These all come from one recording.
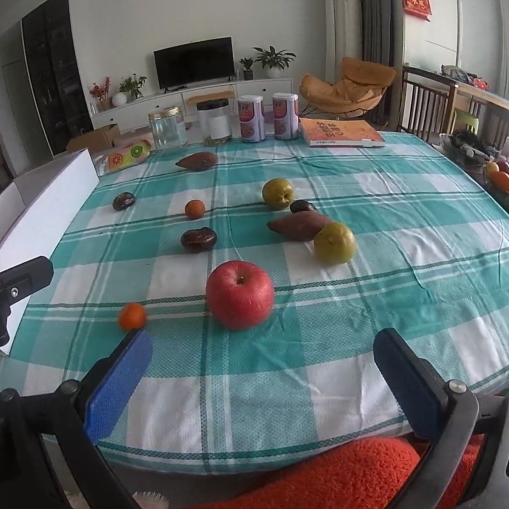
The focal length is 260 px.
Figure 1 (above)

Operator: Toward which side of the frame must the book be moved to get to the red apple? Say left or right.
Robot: left
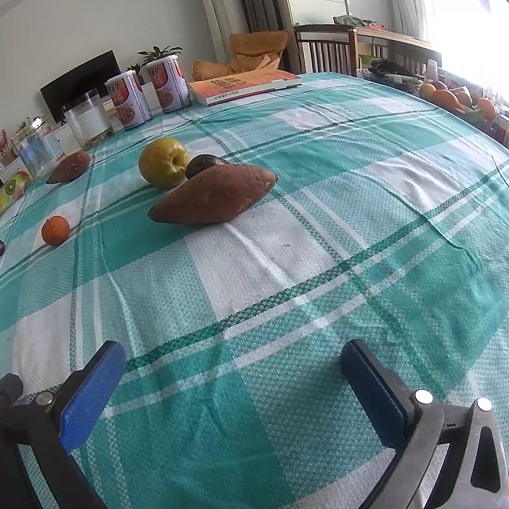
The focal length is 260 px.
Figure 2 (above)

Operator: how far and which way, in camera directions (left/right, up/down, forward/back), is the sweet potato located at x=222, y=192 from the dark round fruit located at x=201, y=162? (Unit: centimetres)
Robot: right: 1.8 cm, down: 3.4 cm and back: 2.6 cm
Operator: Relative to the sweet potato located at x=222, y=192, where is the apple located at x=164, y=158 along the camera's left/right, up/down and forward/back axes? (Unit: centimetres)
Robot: left: 5.4 cm, up: 4.8 cm and forward: 4.3 cm
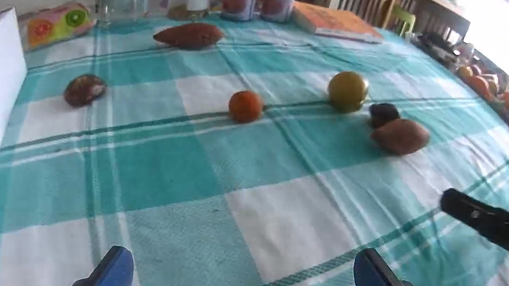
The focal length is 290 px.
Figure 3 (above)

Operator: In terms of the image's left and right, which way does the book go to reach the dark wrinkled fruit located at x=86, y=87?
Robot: left
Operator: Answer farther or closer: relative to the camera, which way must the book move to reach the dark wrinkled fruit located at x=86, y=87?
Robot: closer
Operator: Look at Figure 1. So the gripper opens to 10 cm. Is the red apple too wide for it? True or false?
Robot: false
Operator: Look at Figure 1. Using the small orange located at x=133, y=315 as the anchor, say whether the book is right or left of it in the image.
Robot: right
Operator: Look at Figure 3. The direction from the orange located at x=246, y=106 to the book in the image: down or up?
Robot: up
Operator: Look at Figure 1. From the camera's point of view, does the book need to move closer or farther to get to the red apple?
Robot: closer
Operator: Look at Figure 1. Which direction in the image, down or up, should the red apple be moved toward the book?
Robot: up
